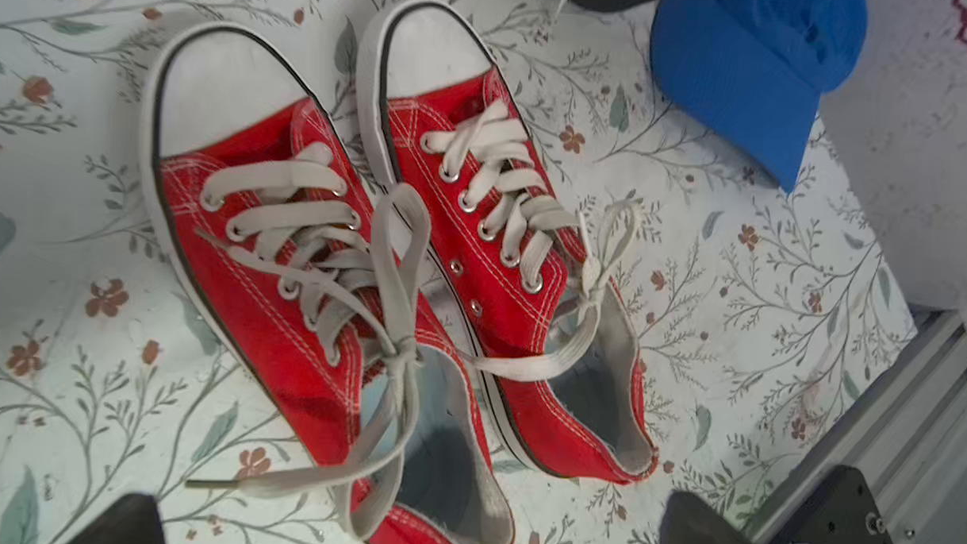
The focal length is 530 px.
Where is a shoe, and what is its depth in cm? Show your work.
Pixel: (297, 280)
Edge pixels: (215, 24), (361, 538)
Apparent size = sqrt((361 - 215)^2 + (538 - 24)^2) = 534 px
True size ≈ 21.5 cm
Depth = focal length * true size / apparent size = 530 * 21.5 / 534 = 21.3 cm
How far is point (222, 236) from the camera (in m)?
0.217
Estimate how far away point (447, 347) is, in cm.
21.9
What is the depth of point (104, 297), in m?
0.231
